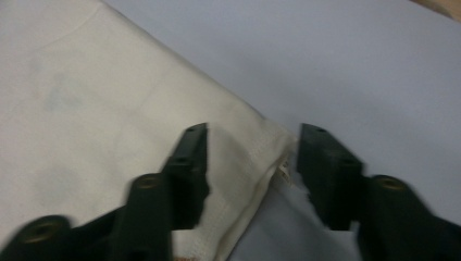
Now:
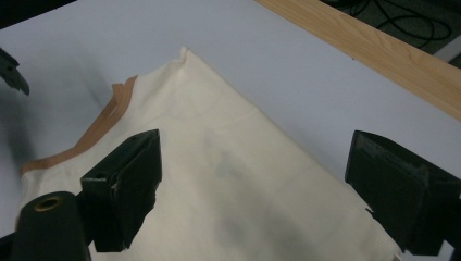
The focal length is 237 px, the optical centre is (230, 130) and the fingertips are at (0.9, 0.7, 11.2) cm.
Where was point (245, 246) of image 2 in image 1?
[78, 198]
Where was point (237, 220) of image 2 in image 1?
[69, 163]
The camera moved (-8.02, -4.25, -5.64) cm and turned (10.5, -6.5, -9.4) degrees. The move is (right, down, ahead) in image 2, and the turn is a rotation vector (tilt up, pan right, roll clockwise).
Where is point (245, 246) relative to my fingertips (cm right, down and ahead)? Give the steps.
Same point in image 1: (78, 198)
Lens distortion: small
Without the rotation = (78, 198) rotated by (-10.5, 6.5, 9.4) degrees = (94, 217)
Disparity in x = 94 - 245 = -151 px
Pixels from centre = 94 - 230 = -136 px
Depth = (focal length · move right - pixels from centre · move ahead) / disparity = (237 · (-8.02) - (-136) · (-5.64)) / (-151) = (-1900.74 - 767.04) / (-151) = -2667.78 / (-151) = 17.7 cm
Right of the camera = (x - centre x) · depth / focal length = (245 - 230) · 17.7 / 237 = 1.1 cm
Down from the camera = (y - centre y) · depth / focal length = (246 - 130) · 17.7 / 237 = 8.7 cm
From the fingertips = (right, down, depth) - fingertips = (1.1, 8.7, 17.7) - (0.9, 0.7, 11.2) = (0.2, 8.0, 6.5) cm
If I closed now, would that point be between the fingertips? no
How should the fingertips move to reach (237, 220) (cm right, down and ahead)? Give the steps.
Same point in image 1: (69, 163)
Lens distortion: small
Without the rotation = (69, 163) rotated by (-10.5, 6.5, 9.4) degrees = (95, 181)
Disparity in x = 95 - 237 = -142 px
Pixels from centre = 95 - 230 = -135 px
Depth = (focal length · move right - pixels from centre · move ahead) / disparity = (237 · (-8.02) - (-135) · (-5.64)) / (-142) = (-1900.74 - 761.4) / (-142) = -2662.14 / (-142) = 18.7 cm
Right of the camera = (x - centre x) · depth / focal length = (237 - 230) · 18.7 / 237 = 0.6 cm
Down from the camera = (y - centre y) · depth / focal length = (220 - 130) · 18.7 / 237 = 7.1 cm
From the fingertips = (right, down, depth) - fingertips = (0.6, 7.1, 18.7) - (0.9, 0.7, 11.2) = (-0.3, 6.4, 7.5) cm
If I closed now, would that point be between the fingertips? no
